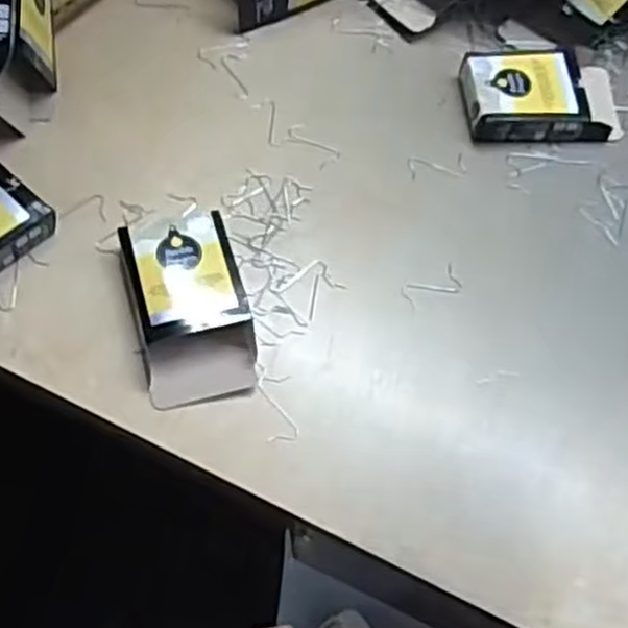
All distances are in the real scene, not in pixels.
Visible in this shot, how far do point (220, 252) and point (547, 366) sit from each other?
7.34 inches

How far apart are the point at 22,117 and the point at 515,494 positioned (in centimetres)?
34.7

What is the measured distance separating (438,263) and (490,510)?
0.466 feet

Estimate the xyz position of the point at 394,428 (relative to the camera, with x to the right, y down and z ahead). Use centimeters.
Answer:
(4.2, 5.9, 40.6)

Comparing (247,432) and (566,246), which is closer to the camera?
(247,432)

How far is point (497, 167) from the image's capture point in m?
0.489

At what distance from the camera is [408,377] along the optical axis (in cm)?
42.0

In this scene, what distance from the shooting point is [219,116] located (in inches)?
19.21

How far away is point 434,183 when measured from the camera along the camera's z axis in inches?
18.84

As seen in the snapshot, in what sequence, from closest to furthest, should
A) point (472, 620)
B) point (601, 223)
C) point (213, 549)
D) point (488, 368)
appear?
point (472, 620)
point (488, 368)
point (601, 223)
point (213, 549)

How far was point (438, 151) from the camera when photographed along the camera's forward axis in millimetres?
491

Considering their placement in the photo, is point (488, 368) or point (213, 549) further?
point (213, 549)

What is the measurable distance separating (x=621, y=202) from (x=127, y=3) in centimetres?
33.6

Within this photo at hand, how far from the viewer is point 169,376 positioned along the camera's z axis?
15.63 inches

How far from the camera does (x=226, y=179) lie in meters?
0.466

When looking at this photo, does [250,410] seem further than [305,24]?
No

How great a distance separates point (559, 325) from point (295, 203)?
16.5 centimetres

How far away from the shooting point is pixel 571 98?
49.4cm

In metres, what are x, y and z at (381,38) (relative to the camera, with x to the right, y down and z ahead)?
(0.045, -0.183, 0.529)

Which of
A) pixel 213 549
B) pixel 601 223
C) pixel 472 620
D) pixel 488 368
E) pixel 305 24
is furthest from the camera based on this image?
pixel 213 549

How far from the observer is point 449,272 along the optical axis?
1.481 feet

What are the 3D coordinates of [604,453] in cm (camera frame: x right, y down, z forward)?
(15.1, 7.3, 41.1)

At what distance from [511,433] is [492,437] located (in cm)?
1.0
